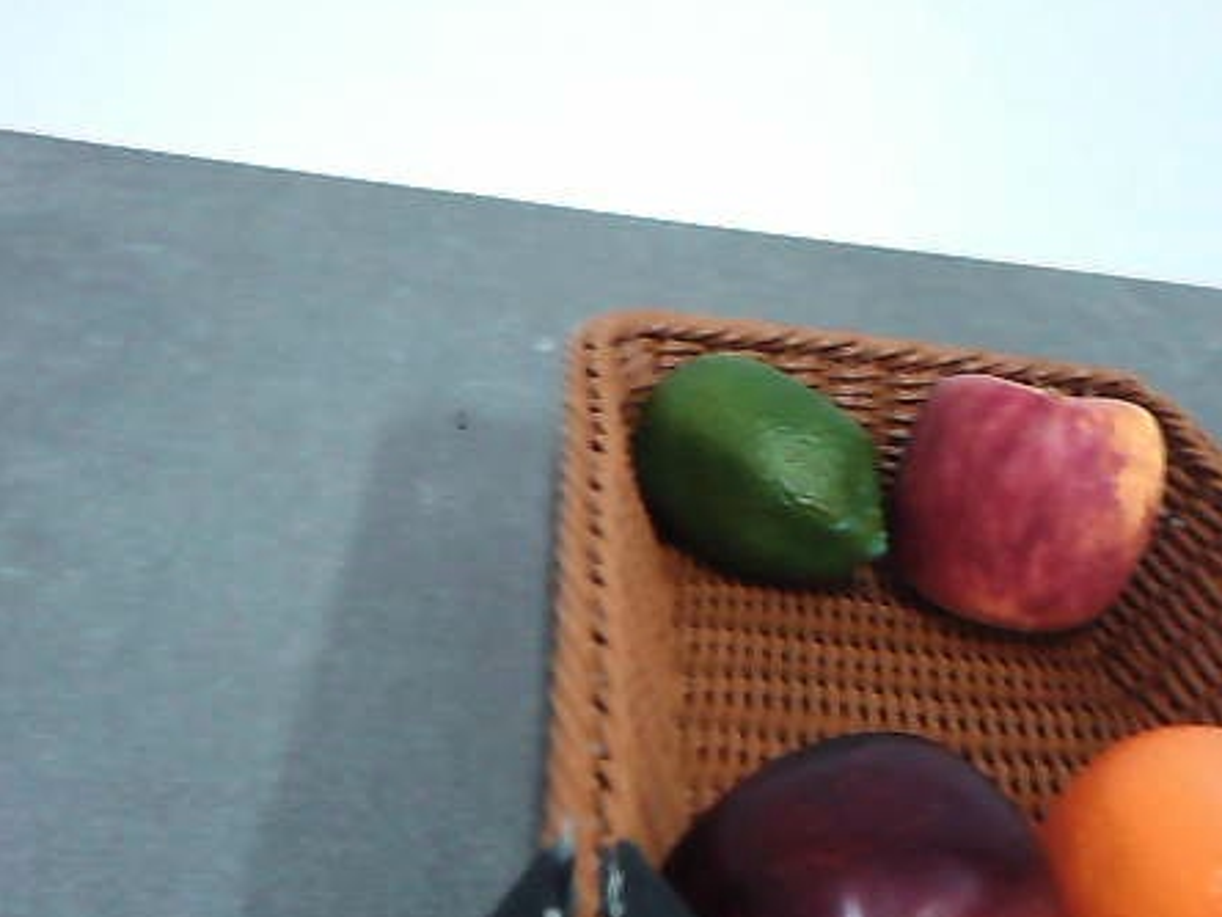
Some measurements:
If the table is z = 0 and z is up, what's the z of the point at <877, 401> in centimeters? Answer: 4.9
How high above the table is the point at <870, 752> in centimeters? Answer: 7.0
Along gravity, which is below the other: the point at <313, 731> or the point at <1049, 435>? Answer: point at <313, 731>
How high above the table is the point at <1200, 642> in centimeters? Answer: 3.4
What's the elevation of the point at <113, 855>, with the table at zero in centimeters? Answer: 0.0
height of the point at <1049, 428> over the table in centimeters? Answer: 7.9
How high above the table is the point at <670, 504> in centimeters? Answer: 3.0
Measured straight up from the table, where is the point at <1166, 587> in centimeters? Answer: 3.4
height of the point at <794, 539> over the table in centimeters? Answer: 3.7
